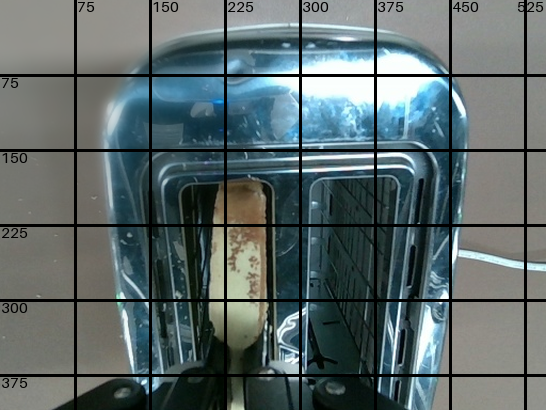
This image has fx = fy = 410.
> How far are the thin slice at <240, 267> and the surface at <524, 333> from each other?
0.428 metres
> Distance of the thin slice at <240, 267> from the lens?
0.139 metres
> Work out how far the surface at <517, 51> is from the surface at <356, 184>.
0.219 metres
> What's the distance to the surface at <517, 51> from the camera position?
0.337 metres
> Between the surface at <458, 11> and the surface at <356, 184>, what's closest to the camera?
The surface at <356, 184>
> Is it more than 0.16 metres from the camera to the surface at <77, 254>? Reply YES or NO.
YES
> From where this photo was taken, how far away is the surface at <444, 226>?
0.177 metres
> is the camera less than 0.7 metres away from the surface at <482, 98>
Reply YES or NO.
YES
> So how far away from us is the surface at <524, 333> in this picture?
0.443 metres
